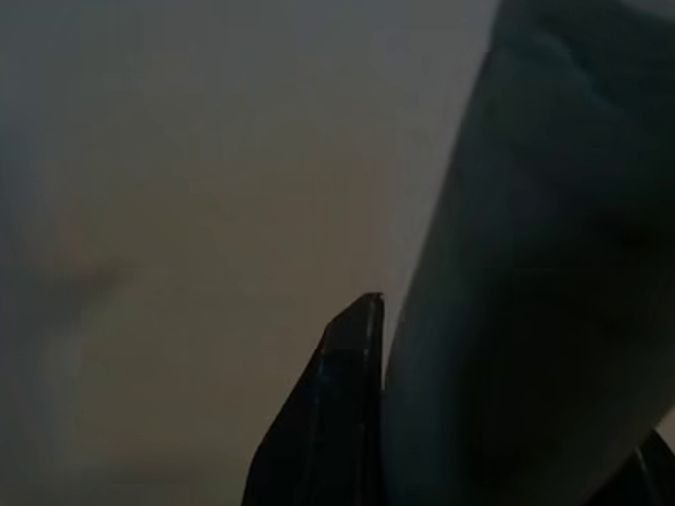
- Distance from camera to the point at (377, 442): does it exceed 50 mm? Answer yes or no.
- yes
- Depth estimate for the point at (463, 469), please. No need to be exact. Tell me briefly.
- About 61 mm from the camera.
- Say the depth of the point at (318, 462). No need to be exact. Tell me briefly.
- Approximately 69 mm.
